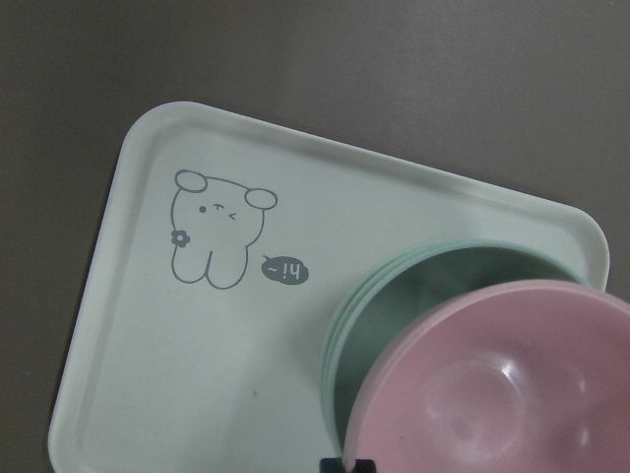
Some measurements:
[request] Point to a pink bowl.
[reply] (492, 384)
